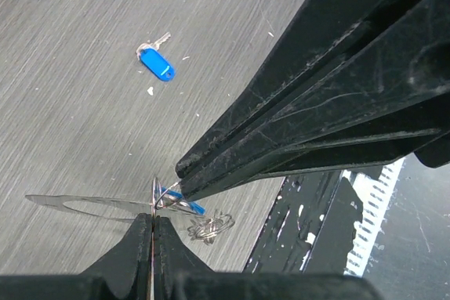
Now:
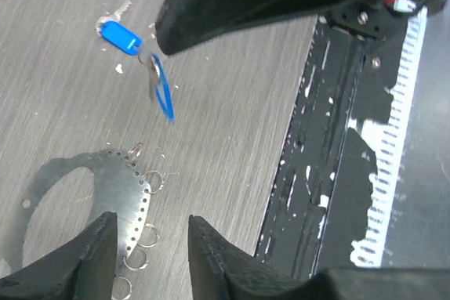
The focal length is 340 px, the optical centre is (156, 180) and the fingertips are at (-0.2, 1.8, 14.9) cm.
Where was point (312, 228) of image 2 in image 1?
[296, 260]
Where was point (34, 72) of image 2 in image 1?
[77, 81]
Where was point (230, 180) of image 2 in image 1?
[230, 205]
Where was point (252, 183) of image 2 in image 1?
[250, 211]
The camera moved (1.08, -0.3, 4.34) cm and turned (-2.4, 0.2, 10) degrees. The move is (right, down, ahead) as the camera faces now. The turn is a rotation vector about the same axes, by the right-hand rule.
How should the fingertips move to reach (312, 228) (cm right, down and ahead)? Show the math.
In image 1: (296, 260)
Lens distortion: small
Without the rotation = (296, 260) rotated by (2.4, -0.2, -10) degrees = (304, 220)
Shift in x = 304 - 312 = -8 px, too small to triangulate
Depth by eye ≈ 34.2 cm
Right of the camera = (x - centre x) · depth / focal length = (312 - 156) · 34.2 / 340 = 15.7 cm
Down from the camera = (y - centre y) · depth / focal length = (228 - 180) · 34.2 / 340 = 4.8 cm
Offset = (right, down, depth) - fingertips = (15.7, 4.8, 34.2) - (-0.2, 1.8, 14.9) = (15.9, 3.0, 19.3) cm
Is that point where the fingertips would close? no
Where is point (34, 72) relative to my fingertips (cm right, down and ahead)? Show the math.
In image 1: (77, 81)
Lens distortion: small
Without the rotation = (77, 81) rotated by (2.4, -0.2, -10) degrees = (57, 81)
Shift in x = 57 - 34 = 23 px
Pixels from centre = 57 - 156 = -99 px
Depth = (focal length · move right - pixels from centre · move ahead) / shift = (340 · 1.08 - (-99) · 4.34) / 23 = (367.2 - (-429.66)) / 23 = 796.86 / 23 = 34.6 cm
Right of the camera = (x - centre x) · depth / focal length = (34 - 156) · 34.6 / 340 = -12.4 cm
Down from the camera = (y - centre y) · depth / focal length = (72 - 180) · 34.6 / 340 = -11.0 cm
Offset = (right, down, depth) - fingertips = (-12.4, -11.0, 34.6) - (-0.2, 1.8, 14.9) = (-12.2, -12.8, 19.7) cm
Is that point where the fingertips would close? no
